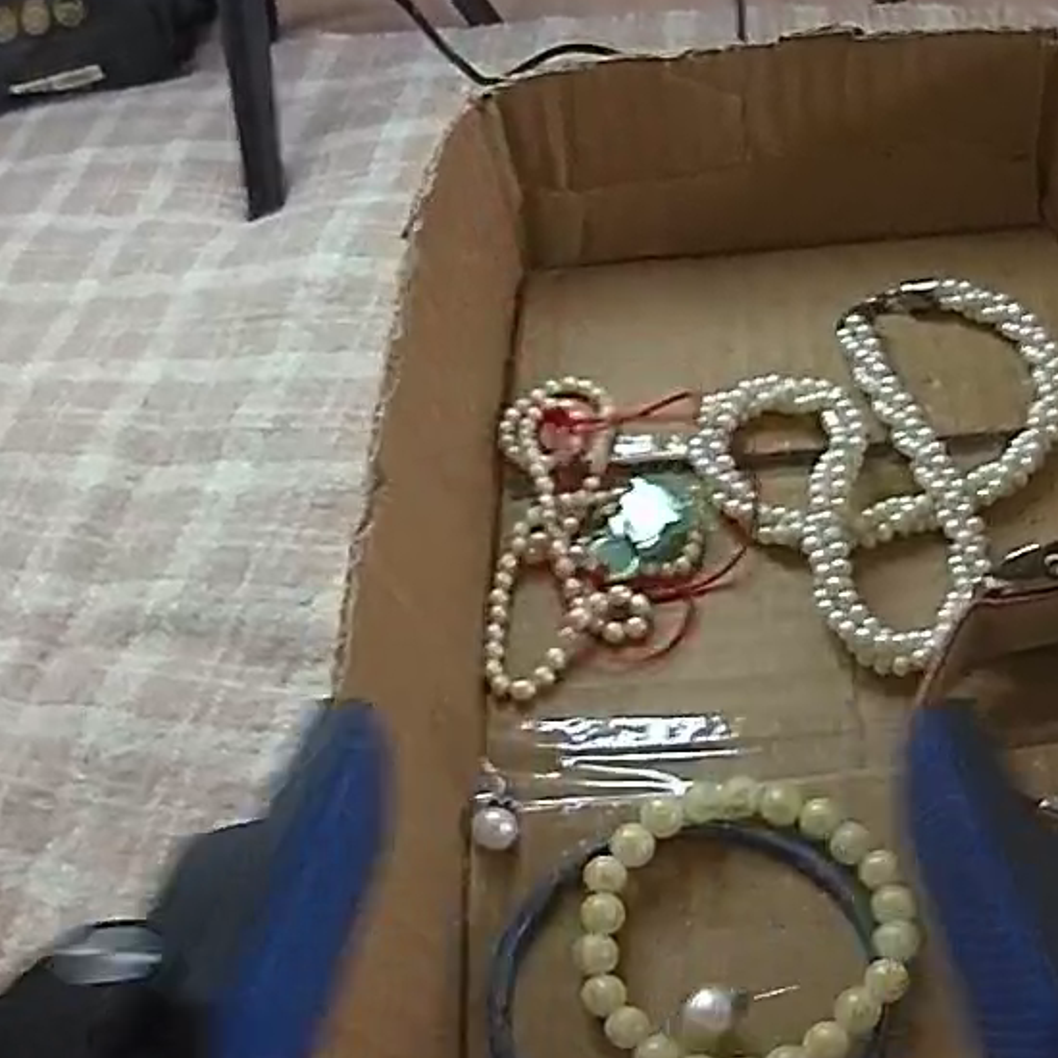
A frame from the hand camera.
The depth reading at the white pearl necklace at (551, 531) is 263 millimetres.
